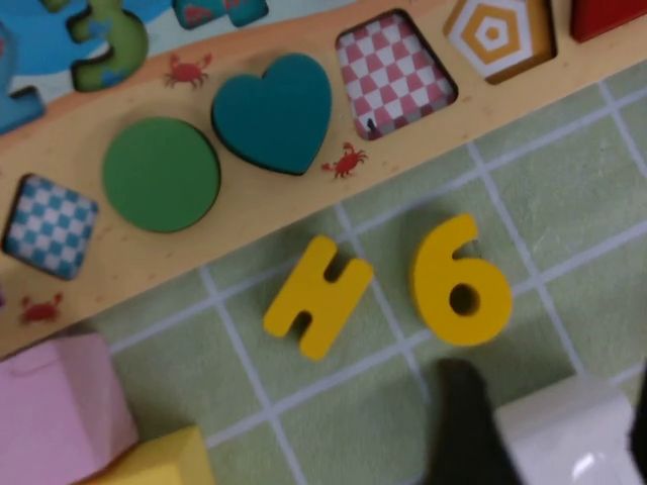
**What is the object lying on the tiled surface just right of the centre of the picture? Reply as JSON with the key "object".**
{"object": "number 6"}

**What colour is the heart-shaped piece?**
Teal

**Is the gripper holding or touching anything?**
A white object is visible between dark, blurry shapes at the bottom right that may be the gripper's fingers, but it isn't clear whether it is being held.

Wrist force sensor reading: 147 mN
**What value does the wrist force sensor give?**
147 mN

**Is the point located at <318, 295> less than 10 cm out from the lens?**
no

